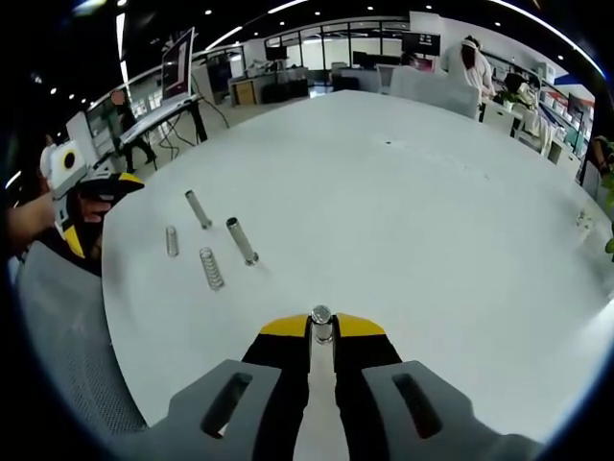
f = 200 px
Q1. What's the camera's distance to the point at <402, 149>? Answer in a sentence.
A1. That's 35.7 cm.

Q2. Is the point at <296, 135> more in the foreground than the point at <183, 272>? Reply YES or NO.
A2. NO

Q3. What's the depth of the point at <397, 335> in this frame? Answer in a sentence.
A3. I'd say 13.8 cm.

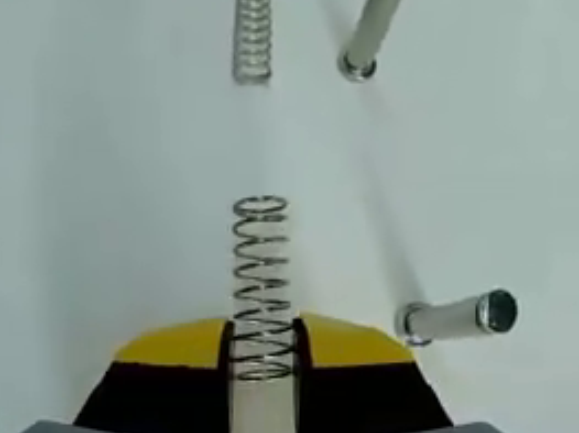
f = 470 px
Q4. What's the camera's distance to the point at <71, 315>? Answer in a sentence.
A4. That's 14.8 cm.

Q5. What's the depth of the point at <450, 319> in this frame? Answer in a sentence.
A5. I'd say 12.9 cm.

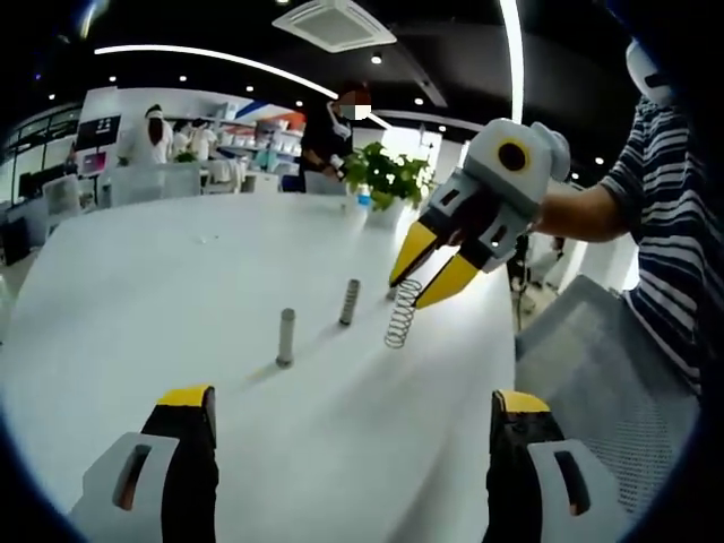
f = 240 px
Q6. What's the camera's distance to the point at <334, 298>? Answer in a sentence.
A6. That's 34.1 cm.

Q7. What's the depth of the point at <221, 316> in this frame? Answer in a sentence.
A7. I'd say 24.2 cm.

